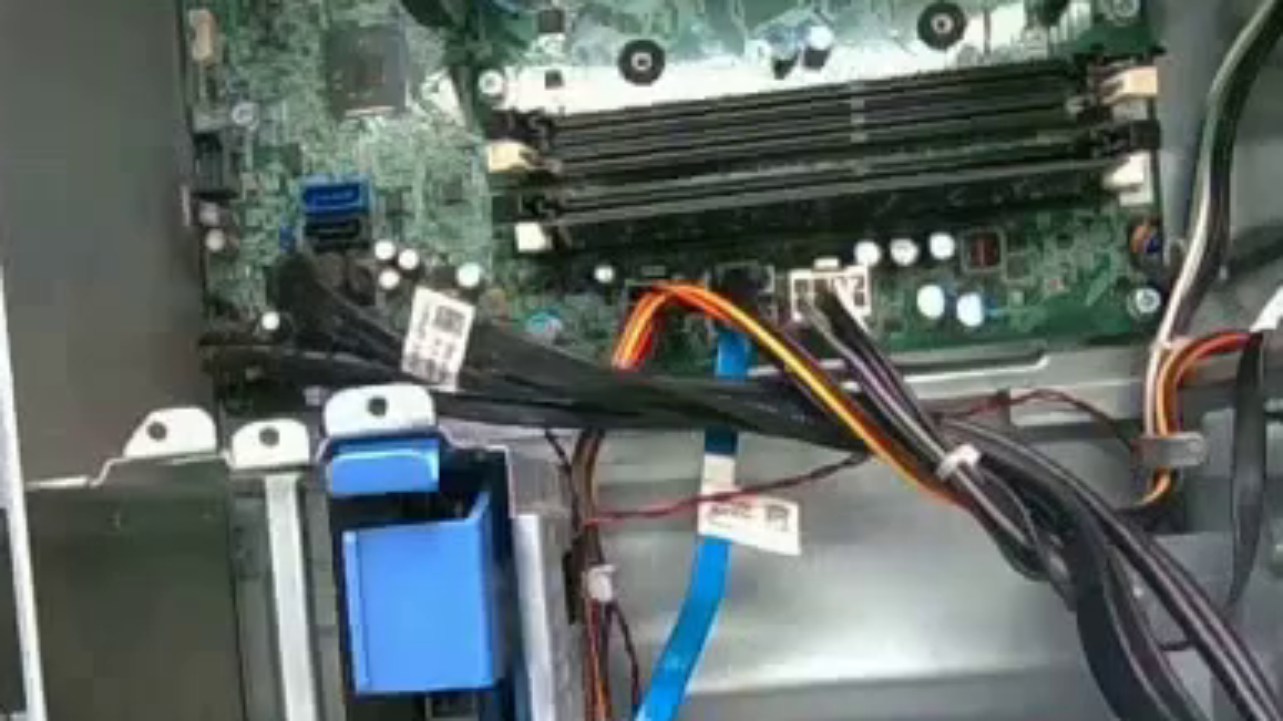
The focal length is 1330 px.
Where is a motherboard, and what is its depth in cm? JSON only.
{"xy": [563, 28], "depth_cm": 33.8}
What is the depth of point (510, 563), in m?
0.220
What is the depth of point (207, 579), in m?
0.345
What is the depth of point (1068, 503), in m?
0.267
